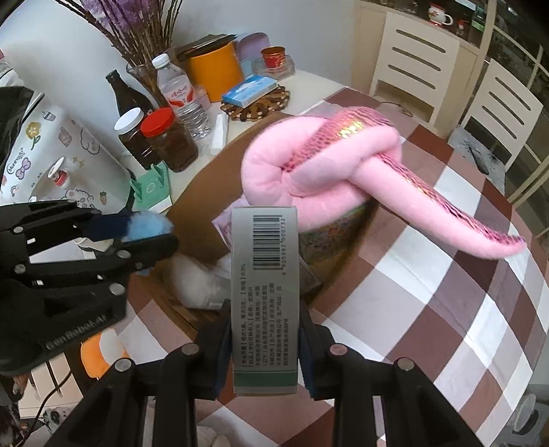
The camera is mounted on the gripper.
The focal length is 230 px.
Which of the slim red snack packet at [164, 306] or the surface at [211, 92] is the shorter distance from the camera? This photo doesn't show any slim red snack packet.
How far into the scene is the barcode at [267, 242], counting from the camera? 108mm.
